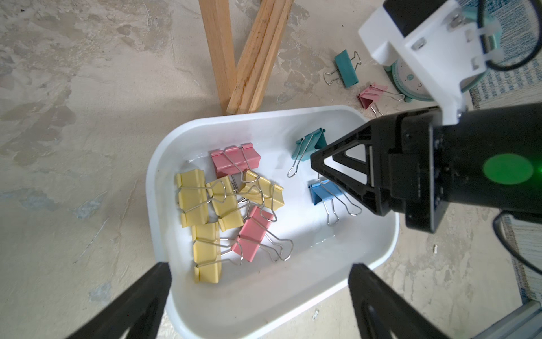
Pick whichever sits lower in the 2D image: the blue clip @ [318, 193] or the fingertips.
In the 2D image, the fingertips appear lower than the blue clip @ [318, 193].
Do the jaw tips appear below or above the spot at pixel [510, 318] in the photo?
The jaw tips appear above the spot at pixel [510, 318] in the photo.
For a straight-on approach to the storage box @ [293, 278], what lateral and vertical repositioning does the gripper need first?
You'd go 32 mm to the right and 102 mm down.
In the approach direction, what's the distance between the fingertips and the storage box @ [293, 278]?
Still 65 mm.
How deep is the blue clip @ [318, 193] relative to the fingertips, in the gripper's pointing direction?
It's 139 mm.
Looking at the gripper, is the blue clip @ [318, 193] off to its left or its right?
I'm going with right.
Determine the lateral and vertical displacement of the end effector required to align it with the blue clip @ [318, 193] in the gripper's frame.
The in-plane displacement from the gripper axis to the blue clip @ [318, 193] amounts to 71 mm to the right and 53 mm down.
